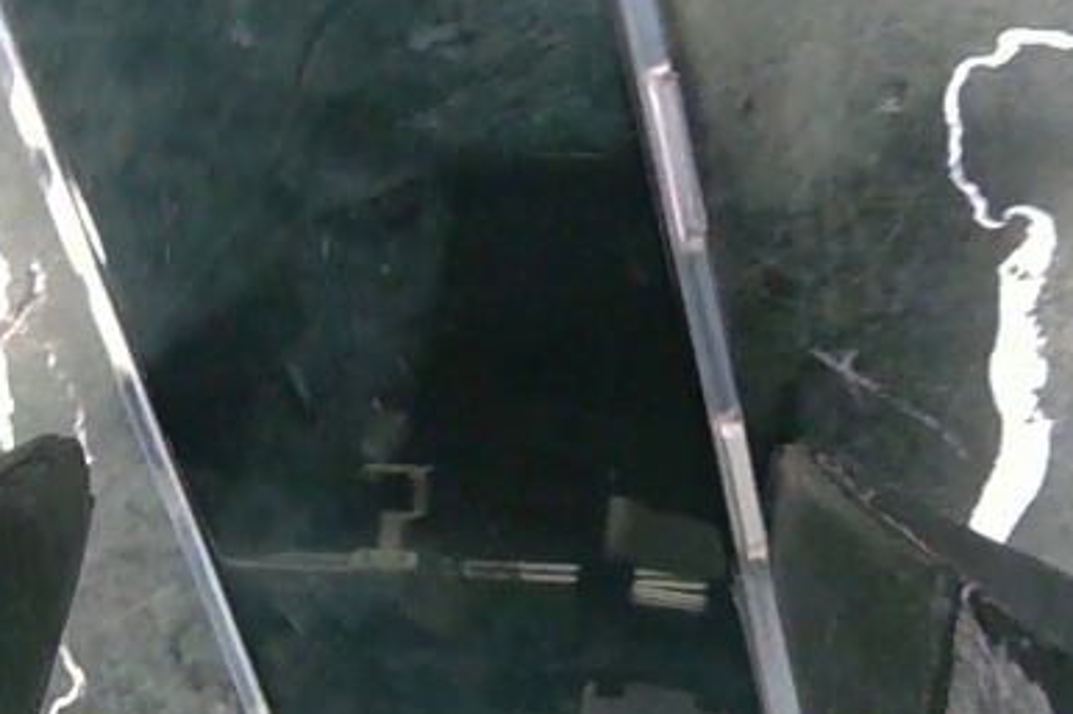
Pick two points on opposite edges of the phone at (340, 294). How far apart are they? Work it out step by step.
Real size ~ 8.1 cm
Edge pixels: (111, 354), (701, 202)
Apparent size = sqrt((701 - 111)**2 + (354 - 202)**2) = 609 px
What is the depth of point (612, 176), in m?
0.139
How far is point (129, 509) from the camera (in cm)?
17.4
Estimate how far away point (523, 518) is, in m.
0.158
